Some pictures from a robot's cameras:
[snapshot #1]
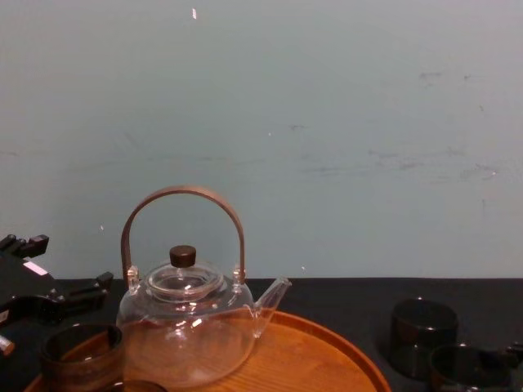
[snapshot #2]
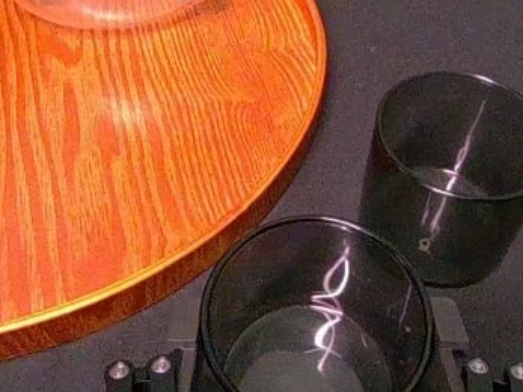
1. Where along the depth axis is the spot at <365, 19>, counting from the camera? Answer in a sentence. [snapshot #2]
It's about 0.35 m away.
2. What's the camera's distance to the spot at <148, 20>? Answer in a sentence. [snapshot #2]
The camera is 0.32 m from the spot at <148, 20>.
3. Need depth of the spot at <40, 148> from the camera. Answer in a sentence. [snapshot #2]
The spot at <40, 148> sits about 0.29 m away.
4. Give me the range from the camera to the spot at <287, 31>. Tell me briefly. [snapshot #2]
Roughly 0.34 m.
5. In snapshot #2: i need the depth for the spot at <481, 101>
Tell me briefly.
0.24 m, roughly.
